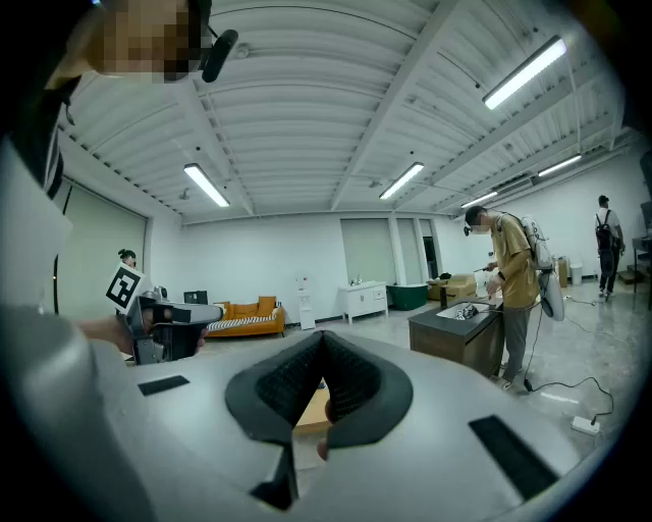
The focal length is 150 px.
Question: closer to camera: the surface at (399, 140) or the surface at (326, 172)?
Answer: surface at (399, 140)

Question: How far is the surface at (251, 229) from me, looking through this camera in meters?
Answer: 3.43

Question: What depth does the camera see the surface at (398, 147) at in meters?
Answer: 1.93

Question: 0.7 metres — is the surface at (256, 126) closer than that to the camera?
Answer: no

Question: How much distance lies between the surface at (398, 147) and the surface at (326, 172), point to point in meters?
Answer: 1.25

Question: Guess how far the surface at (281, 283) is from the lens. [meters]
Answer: 3.42

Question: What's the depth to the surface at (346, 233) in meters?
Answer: 3.99

